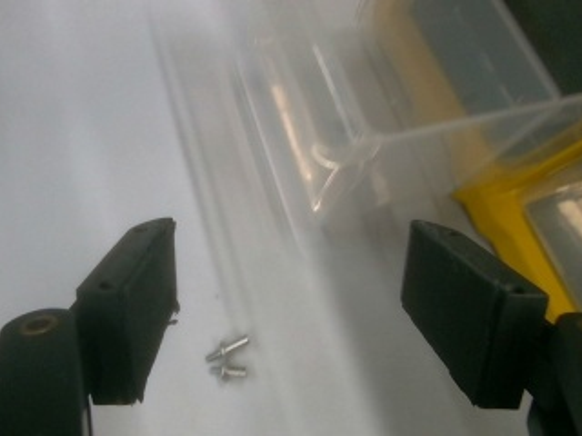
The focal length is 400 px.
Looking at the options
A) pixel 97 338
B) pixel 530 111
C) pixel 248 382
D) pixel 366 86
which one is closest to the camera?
pixel 97 338

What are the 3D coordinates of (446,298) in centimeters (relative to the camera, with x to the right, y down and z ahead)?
(3.2, 1.7, 8.4)

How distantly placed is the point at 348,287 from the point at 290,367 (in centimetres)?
4.8

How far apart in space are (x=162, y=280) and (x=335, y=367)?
0.416 ft

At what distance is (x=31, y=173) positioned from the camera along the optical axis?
185mm

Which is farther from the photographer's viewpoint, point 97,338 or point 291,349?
point 291,349

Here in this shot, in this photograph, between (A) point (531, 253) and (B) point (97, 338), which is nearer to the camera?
(B) point (97, 338)

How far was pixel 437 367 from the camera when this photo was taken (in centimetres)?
19.7

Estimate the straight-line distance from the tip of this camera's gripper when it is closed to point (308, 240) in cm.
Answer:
9.3

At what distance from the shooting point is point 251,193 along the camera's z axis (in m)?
0.207

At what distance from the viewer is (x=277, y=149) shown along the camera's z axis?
0.719 ft

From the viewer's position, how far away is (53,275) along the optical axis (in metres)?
0.172

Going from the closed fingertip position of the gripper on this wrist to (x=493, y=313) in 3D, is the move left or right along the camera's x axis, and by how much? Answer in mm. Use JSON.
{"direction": "right", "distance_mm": 37}

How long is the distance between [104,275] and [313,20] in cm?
23.2

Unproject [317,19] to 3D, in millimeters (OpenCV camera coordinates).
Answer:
(16, -126, 252)

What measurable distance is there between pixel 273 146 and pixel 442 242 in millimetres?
146

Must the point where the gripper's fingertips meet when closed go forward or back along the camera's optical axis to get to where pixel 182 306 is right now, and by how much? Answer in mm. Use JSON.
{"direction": "forward", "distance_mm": 67}

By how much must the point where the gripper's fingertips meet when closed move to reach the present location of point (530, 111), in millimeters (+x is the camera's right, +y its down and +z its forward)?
(73, -38, 12)

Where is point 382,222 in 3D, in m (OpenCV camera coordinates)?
(0.048, 0.002, 0.218)

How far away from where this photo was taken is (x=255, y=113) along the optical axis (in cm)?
22.4

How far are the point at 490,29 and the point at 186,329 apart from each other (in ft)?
0.774

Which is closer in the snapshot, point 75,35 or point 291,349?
point 291,349

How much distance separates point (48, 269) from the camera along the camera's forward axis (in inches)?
6.78

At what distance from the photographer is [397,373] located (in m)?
0.192

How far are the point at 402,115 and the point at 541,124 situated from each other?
0.109 metres

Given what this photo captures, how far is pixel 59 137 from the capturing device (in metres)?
0.195

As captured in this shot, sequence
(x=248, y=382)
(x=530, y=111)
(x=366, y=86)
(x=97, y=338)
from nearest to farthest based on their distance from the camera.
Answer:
1. (x=97, y=338)
2. (x=530, y=111)
3. (x=248, y=382)
4. (x=366, y=86)
